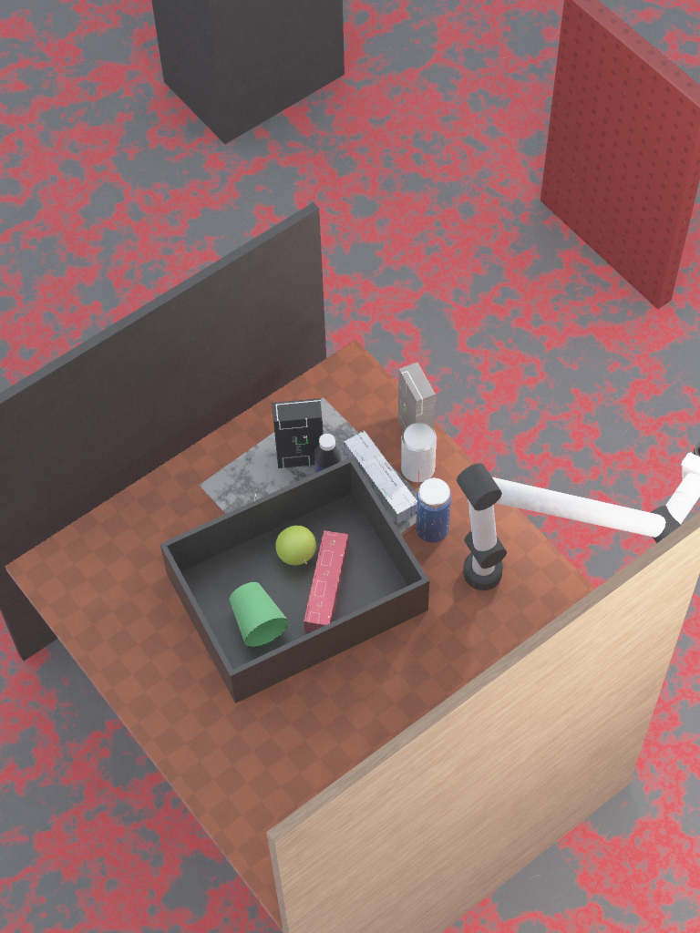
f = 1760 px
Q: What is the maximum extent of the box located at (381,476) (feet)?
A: 0.6 feet
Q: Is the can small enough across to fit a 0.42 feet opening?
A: yep
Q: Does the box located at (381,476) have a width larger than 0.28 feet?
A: nope
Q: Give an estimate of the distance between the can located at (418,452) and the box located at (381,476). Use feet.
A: 0.3 feet
